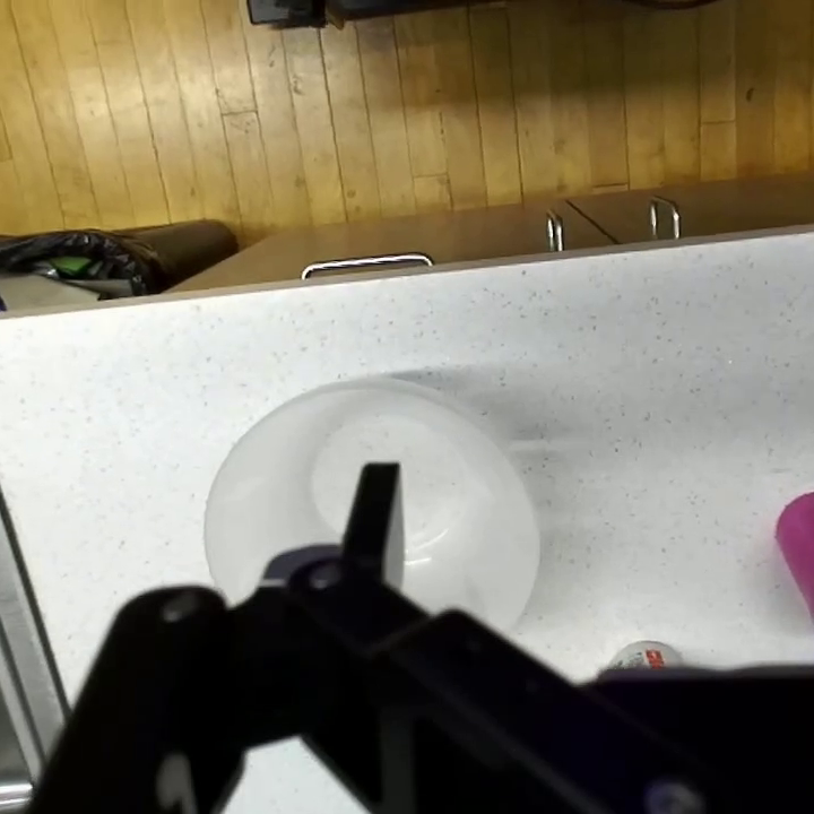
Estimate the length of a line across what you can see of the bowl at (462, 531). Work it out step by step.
Real size ≈ 20.6 cm
Edge pixels: (216, 476), (536, 516)
Size in the image = √((536 − 216)² + (516 − 476)²) = 322 px
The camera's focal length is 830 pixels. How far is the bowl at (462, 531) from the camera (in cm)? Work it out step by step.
Depth = focal length × real size / size in the image = 830 × 20.6 / 322 = 53.1 cm
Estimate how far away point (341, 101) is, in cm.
132.4
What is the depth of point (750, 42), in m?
1.27
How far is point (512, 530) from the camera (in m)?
0.57
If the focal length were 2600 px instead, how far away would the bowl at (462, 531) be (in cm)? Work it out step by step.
Depth = focal length × real size / size in the image = 2600 × 20.6 / 322 = 166.3 cm
